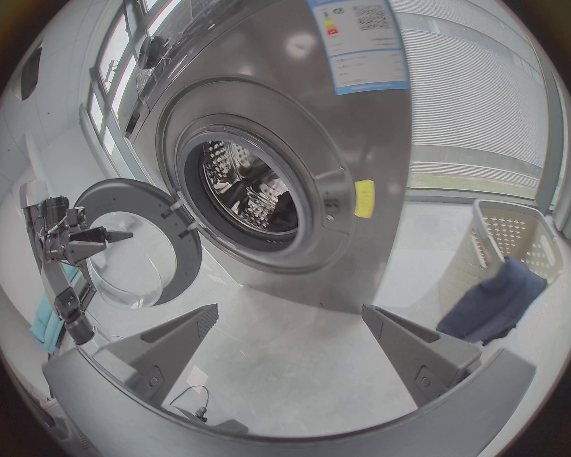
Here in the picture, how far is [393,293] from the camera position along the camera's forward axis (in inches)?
19.04

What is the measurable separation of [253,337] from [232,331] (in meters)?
0.107

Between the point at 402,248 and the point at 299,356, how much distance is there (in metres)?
0.618

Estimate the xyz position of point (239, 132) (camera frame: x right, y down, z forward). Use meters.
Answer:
(-0.062, -0.129, 0.183)

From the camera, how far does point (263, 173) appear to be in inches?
22.95

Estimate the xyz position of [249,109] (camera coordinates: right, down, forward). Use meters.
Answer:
(-0.044, -0.145, 0.159)

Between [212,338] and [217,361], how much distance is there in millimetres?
107

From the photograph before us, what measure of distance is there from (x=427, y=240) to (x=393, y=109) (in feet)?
2.518

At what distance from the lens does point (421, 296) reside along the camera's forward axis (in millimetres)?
427

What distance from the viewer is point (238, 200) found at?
0.595m

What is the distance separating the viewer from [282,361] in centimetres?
42.8

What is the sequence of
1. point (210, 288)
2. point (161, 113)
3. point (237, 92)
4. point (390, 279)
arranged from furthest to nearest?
point (210, 288) > point (390, 279) > point (161, 113) > point (237, 92)

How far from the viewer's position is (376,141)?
12.9 cm

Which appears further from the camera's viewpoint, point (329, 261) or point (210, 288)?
point (210, 288)

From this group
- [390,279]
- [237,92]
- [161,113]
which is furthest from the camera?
[390,279]

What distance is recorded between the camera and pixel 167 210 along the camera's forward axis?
0.343 m

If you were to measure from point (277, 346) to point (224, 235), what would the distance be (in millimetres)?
434

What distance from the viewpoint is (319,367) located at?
1.261 ft

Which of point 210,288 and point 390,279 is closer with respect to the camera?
point 390,279

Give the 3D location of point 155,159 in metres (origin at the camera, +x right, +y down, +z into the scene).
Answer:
(-0.321, -0.168, 0.292)

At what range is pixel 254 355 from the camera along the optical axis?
46.5cm

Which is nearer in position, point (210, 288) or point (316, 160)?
point (316, 160)

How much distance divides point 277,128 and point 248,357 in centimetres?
68.3
